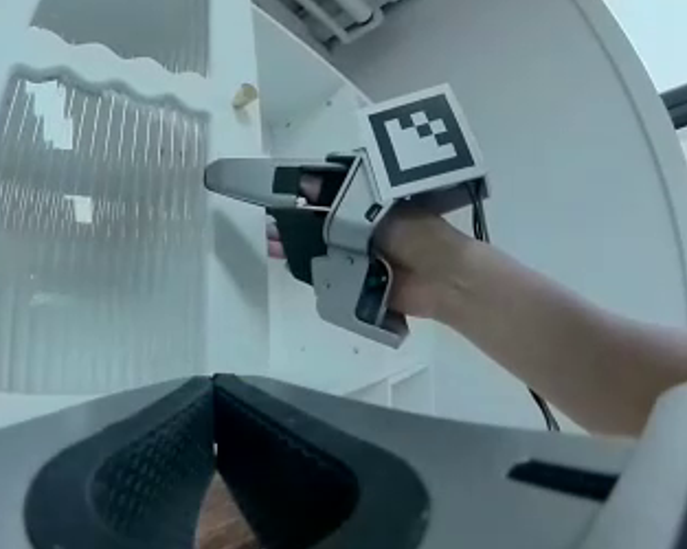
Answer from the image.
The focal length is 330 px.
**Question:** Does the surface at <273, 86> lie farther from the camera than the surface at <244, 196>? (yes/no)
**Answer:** Yes.

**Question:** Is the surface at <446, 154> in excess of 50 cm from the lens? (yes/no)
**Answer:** No.

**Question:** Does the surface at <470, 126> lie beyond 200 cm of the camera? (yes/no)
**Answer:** No.

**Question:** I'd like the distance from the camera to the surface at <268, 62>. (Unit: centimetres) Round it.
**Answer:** The camera is 58 cm from the surface at <268, 62>.

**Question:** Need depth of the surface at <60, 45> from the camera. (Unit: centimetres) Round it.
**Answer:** Roughly 16 cm from the viewpoint.

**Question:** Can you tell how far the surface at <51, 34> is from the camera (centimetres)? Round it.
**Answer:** Its depth is about 15 cm.

